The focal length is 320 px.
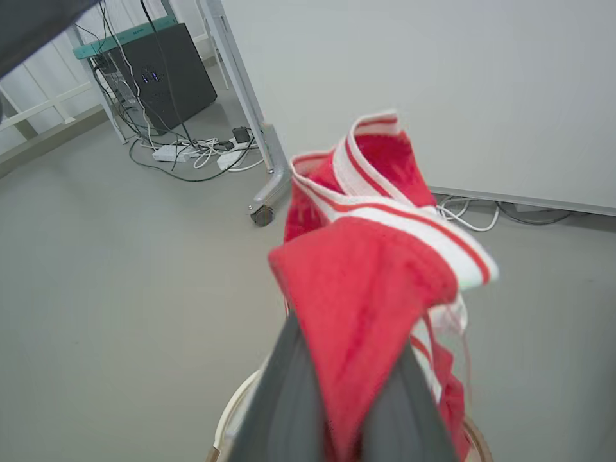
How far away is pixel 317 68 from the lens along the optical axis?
71.0 cm

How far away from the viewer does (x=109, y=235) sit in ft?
3.802

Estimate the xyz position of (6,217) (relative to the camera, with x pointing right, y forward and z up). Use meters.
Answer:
(-1.405, 1.571, 0.065)

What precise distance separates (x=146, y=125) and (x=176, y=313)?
1.332m

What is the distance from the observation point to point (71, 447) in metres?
0.611

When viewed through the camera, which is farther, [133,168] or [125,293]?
[133,168]

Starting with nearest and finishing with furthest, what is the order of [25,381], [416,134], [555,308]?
[555,308] < [416,134] < [25,381]

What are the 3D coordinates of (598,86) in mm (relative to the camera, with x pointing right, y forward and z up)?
(465, 436, 234)

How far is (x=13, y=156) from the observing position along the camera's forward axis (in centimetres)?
208.5

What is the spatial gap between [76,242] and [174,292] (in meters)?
0.595

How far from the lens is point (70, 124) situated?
225.8cm

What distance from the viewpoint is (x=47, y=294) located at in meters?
1.003

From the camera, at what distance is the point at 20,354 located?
840 millimetres

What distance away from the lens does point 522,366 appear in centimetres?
46.9

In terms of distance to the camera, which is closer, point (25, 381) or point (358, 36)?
point (358, 36)

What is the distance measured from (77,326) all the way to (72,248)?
1.396 feet

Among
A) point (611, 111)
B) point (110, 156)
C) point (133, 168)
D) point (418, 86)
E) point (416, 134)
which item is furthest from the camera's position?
point (110, 156)

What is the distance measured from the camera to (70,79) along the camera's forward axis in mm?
2286

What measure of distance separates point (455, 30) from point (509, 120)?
0.192 metres

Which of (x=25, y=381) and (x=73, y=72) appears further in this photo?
(x=73, y=72)

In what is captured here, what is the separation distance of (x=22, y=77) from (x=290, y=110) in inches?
85.23

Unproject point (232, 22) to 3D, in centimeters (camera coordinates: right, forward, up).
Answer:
(-17.7, 75.1, 49.2)

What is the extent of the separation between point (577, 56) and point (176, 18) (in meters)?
2.084
